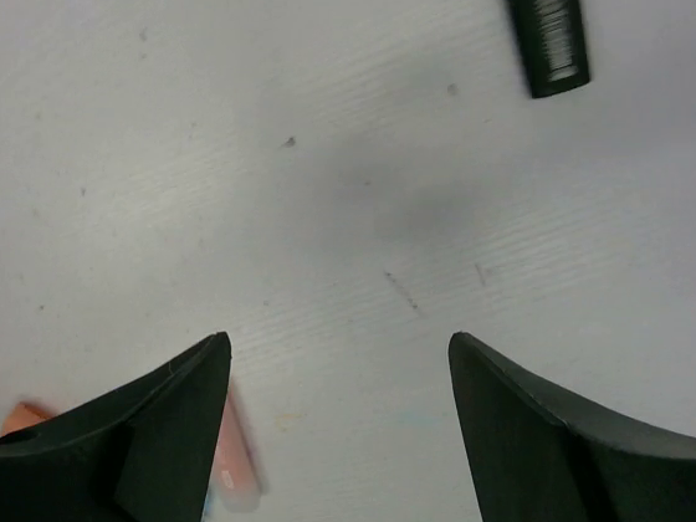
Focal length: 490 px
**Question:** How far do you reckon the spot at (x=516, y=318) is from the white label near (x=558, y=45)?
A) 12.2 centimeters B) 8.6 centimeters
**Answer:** A

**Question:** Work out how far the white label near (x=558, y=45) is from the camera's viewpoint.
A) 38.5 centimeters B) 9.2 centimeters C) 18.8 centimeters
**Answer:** C

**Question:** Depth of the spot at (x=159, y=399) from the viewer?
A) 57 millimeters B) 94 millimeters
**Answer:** B

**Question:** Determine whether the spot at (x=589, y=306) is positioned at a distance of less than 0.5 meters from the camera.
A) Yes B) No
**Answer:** A

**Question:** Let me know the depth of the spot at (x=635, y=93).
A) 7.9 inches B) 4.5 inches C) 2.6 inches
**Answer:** A

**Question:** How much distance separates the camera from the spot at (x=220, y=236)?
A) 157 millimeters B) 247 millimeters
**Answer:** B

